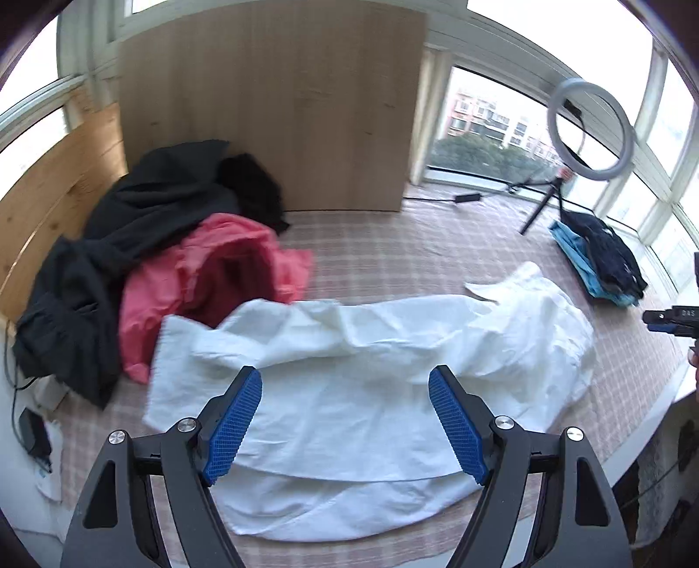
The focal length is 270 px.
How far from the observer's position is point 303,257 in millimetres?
382

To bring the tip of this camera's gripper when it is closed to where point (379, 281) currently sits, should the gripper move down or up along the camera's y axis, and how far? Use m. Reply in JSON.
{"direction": "up", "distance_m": 0.056}

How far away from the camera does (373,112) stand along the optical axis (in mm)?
363

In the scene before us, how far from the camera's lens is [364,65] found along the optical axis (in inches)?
12.03

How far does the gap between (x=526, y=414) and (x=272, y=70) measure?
587 millimetres

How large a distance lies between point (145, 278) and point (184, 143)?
8.80 inches

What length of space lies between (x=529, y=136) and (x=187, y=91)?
79.2cm

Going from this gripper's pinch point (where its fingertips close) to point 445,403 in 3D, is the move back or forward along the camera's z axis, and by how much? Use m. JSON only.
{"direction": "back", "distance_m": 0.041}

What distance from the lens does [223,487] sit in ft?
0.685

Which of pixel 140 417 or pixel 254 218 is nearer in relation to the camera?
pixel 140 417

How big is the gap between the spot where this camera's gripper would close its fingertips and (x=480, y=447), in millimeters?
79

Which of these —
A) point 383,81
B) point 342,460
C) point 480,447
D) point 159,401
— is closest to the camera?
point 480,447

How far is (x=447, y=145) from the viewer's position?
1.781 feet

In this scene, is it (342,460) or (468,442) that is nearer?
(468,442)

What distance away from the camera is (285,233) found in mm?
434

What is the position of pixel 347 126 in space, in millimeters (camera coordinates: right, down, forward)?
(3, -276, 377)

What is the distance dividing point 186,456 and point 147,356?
287 millimetres

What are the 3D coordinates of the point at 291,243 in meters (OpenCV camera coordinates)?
(-0.087, -0.085, 0.423)

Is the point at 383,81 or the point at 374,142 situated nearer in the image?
the point at 383,81

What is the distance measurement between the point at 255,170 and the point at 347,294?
258 mm

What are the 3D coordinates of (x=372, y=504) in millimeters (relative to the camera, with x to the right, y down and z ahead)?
(28, 216, 214)

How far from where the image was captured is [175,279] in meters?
0.285

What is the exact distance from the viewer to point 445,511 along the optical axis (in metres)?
0.209

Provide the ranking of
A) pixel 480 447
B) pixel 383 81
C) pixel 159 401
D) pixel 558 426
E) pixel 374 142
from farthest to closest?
pixel 374 142 → pixel 383 81 → pixel 558 426 → pixel 159 401 → pixel 480 447

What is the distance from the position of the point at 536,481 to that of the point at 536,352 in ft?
0.581

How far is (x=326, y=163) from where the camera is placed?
0.417m

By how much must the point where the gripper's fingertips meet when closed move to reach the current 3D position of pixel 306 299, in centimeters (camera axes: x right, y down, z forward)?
(-5.2, -2.9, 23.0)
